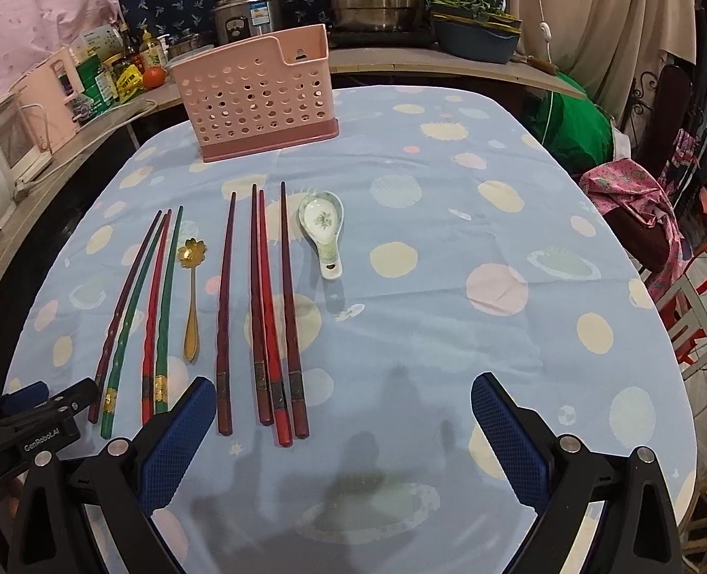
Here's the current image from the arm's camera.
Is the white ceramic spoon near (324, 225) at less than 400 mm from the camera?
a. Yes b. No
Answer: a
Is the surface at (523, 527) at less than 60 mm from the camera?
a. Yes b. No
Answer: b
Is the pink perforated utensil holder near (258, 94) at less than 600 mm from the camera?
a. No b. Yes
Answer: b
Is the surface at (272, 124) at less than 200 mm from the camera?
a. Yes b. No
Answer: b
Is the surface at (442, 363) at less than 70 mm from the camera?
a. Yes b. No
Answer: b
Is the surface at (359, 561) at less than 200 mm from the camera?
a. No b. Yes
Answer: b
